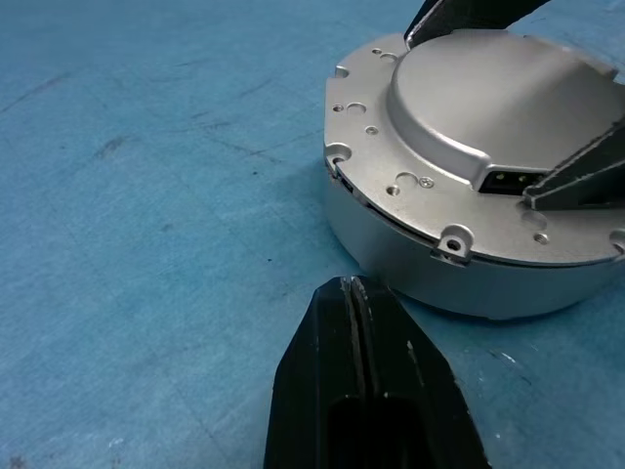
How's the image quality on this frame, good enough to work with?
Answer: It's usable, evenly lit enough to make out the main shapes, though a bit soft in places.
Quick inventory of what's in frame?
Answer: A round silver metal part, black gripper fingers and a scuffed blue work surface.
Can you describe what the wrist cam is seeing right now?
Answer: A round silver metal part with a raised top and small holes around its rim sits on a scuffed blue surface. Black gripper fingers reach in from the bottom and the right, with two of them over the part. The rest of the surface in view is mostly clear apart from marks and specks.
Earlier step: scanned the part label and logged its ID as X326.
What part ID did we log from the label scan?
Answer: The logged part ID was X326.
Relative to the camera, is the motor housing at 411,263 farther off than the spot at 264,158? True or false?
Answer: false
